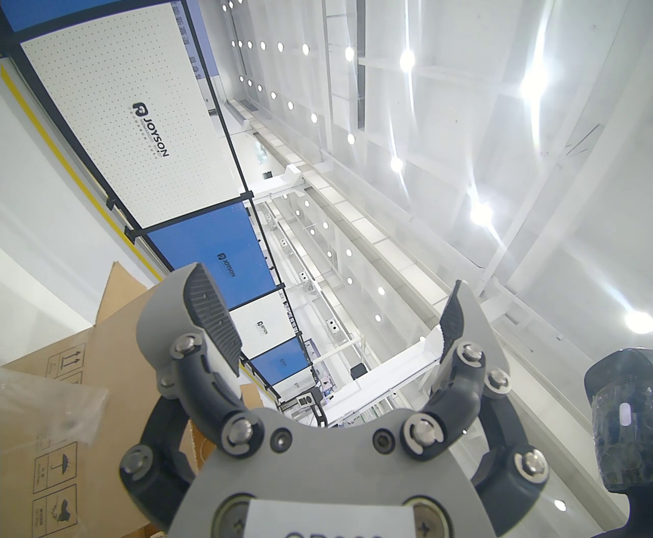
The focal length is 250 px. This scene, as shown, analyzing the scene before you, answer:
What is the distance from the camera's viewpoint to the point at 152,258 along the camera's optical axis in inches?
95.81

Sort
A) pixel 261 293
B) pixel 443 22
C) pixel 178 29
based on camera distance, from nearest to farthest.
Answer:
pixel 178 29 → pixel 261 293 → pixel 443 22

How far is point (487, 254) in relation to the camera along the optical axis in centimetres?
643.4

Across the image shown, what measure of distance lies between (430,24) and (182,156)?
624.9 cm

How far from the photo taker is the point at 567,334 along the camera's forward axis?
5070 millimetres

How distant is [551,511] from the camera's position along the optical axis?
5389 millimetres

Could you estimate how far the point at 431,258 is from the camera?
25.645 feet

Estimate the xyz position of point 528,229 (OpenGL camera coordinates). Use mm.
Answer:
(4339, 894, -5273)

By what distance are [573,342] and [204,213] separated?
7372 mm

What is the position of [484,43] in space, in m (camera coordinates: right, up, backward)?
(2.879, 4.330, -4.251)

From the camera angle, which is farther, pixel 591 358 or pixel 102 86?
pixel 591 358

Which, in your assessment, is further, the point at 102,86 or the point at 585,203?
the point at 585,203

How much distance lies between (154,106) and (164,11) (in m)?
0.594

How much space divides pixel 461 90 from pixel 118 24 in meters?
6.040

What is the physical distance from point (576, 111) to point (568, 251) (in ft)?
8.339

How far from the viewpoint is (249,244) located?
285.9cm

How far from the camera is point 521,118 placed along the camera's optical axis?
4421mm

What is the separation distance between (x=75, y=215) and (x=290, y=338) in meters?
3.589

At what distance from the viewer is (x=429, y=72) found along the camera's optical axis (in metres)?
5.414

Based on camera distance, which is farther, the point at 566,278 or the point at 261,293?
the point at 566,278

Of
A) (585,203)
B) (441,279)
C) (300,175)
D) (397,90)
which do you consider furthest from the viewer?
(300,175)

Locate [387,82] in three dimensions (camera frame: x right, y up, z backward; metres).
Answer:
(1.499, 5.171, -6.539)

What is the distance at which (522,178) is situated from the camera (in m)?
4.920
